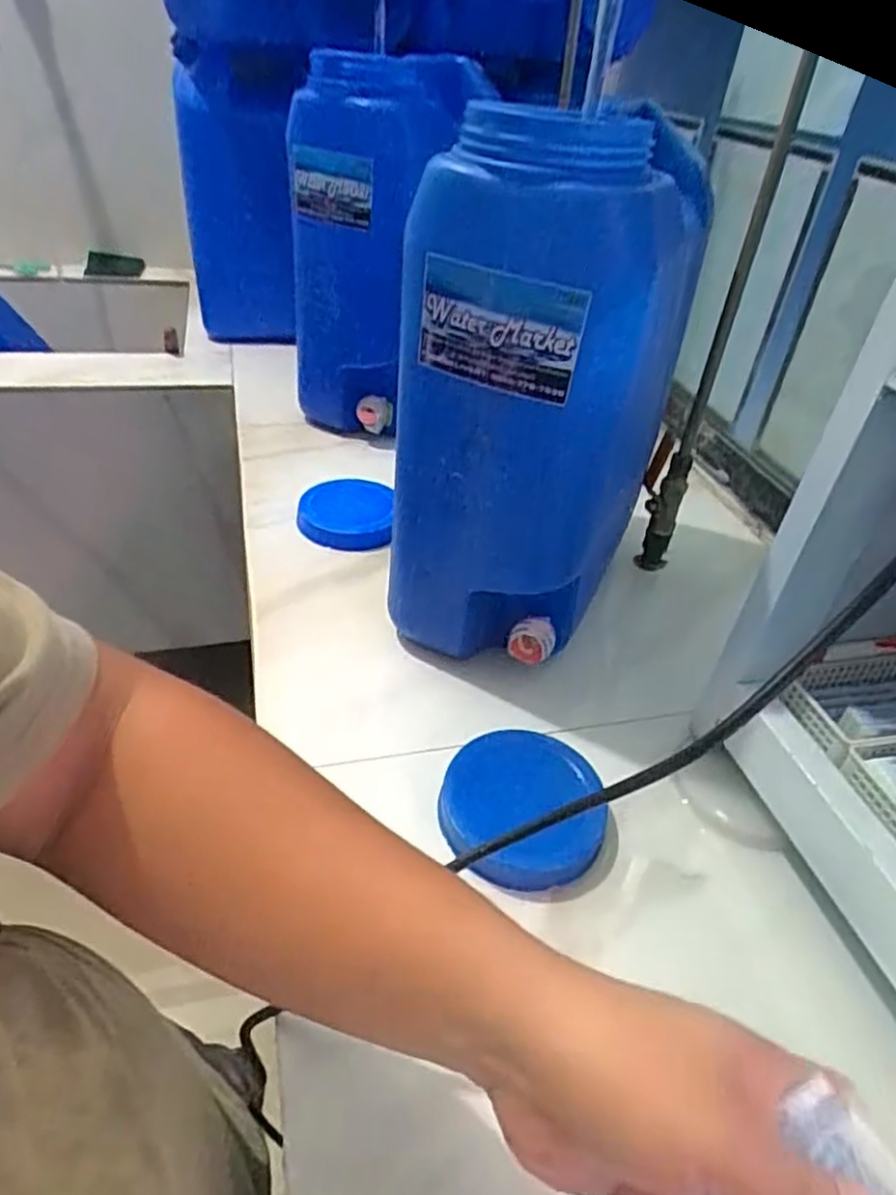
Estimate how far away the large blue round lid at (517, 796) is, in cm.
51.9
